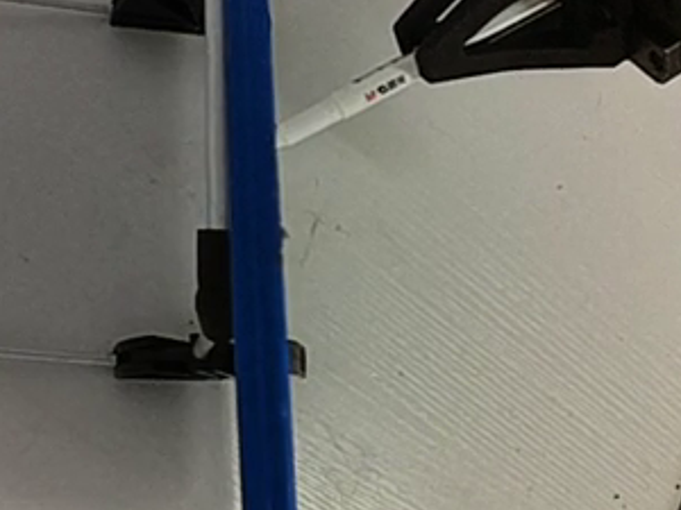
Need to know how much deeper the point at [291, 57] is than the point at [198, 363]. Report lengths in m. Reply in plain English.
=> Around 0.081 m, I think.
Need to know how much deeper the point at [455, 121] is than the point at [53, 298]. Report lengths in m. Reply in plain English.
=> Around 0.101 m, I think.
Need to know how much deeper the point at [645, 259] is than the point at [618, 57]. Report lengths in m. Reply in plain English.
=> Around 0.153 m, I think.
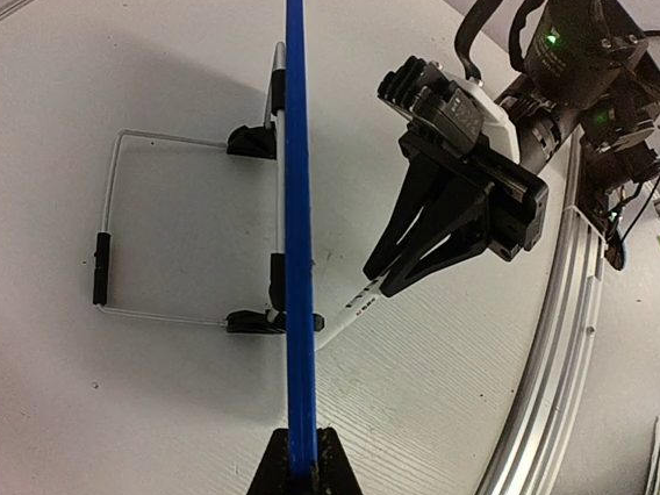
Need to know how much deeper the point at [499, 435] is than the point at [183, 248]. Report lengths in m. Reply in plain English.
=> Around 0.050 m, I think.
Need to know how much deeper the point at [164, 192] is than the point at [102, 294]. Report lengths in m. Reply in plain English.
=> Around 0.053 m, I think.
